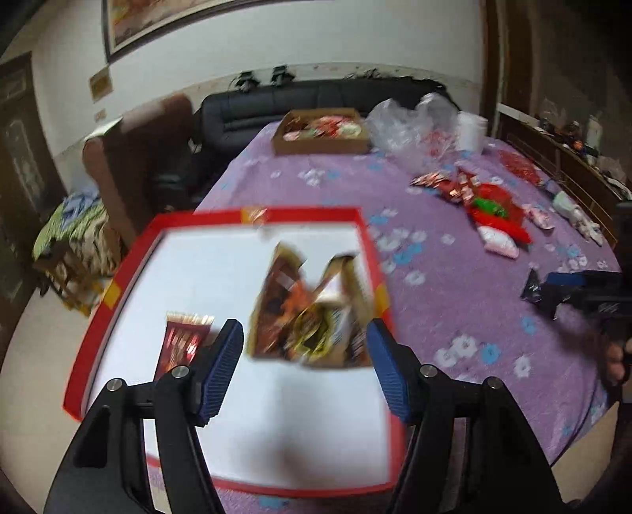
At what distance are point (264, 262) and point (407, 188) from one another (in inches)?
10.40

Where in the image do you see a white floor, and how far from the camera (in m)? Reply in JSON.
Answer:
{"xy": [221, 276], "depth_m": 0.236}

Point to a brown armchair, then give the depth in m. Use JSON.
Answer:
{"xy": [130, 157], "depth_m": 0.955}

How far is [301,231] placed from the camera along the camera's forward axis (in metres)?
0.279

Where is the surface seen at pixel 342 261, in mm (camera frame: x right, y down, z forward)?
(26, 2, 164)

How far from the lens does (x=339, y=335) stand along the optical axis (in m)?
0.150

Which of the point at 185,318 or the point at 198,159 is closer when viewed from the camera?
the point at 185,318

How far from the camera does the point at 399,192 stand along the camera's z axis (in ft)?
1.144

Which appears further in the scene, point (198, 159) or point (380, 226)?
point (198, 159)

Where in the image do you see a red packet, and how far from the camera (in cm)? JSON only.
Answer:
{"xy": [182, 339], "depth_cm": 16.3}

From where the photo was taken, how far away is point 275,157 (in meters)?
0.466

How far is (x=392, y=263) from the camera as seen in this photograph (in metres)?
0.245

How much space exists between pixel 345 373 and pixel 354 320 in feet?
0.144

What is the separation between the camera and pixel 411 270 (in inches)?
9.30

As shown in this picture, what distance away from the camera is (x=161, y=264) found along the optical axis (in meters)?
0.250

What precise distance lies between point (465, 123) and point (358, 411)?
665 mm

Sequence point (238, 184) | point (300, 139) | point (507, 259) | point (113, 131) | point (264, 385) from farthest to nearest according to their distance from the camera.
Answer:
point (113, 131), point (300, 139), point (238, 184), point (507, 259), point (264, 385)

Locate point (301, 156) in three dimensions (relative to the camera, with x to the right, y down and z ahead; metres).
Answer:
(-0.005, -0.209, 0.467)

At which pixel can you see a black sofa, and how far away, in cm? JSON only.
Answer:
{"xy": [308, 103], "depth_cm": 130.7}

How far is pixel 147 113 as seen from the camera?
3.298ft
